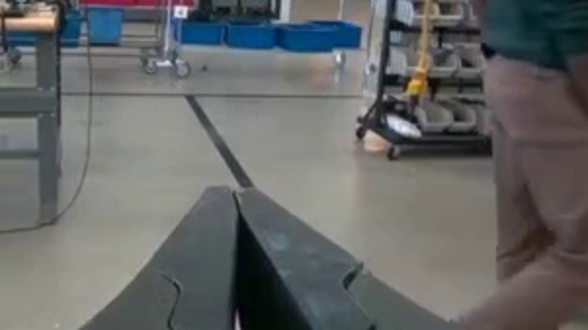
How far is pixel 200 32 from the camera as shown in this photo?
4671 mm

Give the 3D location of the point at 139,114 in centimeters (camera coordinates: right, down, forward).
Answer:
(-106.6, -34.6, 426.9)

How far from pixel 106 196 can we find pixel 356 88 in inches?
123.10

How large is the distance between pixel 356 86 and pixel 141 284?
5666mm

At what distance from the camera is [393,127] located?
3978 mm

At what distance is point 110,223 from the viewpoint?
262.2cm

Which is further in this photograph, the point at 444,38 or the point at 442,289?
the point at 444,38

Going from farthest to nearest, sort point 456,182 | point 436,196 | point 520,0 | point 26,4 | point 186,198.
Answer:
point 456,182, point 436,196, point 186,198, point 26,4, point 520,0

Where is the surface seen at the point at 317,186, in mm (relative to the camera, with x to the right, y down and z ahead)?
(104, 104, 3313)

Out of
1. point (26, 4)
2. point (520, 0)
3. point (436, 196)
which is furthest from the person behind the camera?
point (436, 196)

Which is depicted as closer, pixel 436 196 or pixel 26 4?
pixel 26 4

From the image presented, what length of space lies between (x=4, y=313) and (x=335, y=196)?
1.74 metres

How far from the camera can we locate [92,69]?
531.7 centimetres

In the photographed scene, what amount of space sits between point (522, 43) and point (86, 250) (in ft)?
5.69

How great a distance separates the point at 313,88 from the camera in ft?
17.89

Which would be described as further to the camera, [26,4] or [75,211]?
[75,211]

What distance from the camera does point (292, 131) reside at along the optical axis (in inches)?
165.35

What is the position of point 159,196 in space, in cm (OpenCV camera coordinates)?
(-63.9, 14.9, 296.1)

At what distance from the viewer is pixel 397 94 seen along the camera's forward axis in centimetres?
399.3

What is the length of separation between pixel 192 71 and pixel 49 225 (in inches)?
131.75

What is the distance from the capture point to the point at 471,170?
3.80 m

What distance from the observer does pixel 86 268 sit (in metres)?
2.25

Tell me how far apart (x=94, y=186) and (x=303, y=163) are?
1.20 meters
